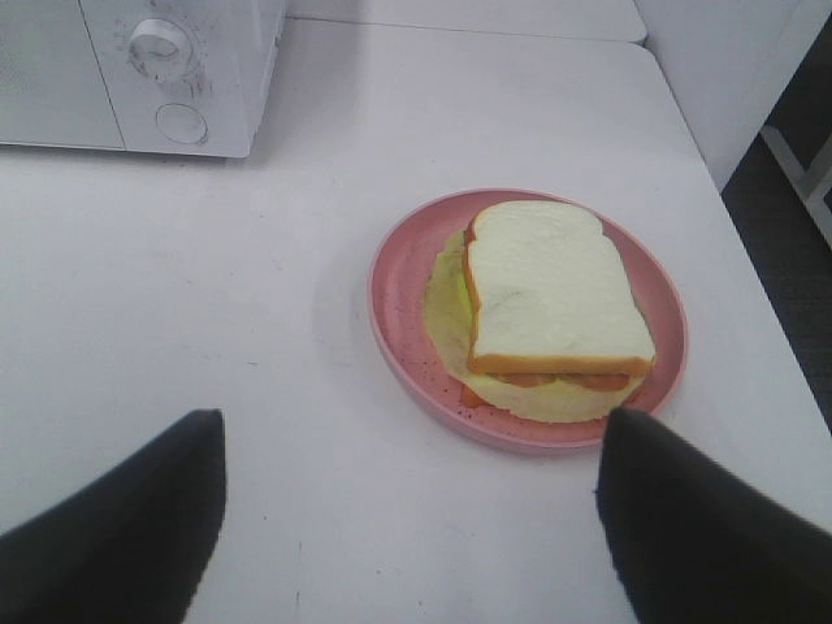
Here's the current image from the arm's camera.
From the fingertips, how far forward (along the gripper axis) is the pink plate at (404, 313)? I need it in m.
0.292 metres
How far does the sandwich at (554, 294) sit from the gripper fingertips? I need it in m.
0.287 metres
Sideways, where's the pink plate at (404, 313) compared to the fingertips? I need it in m.
left by 0.001 metres
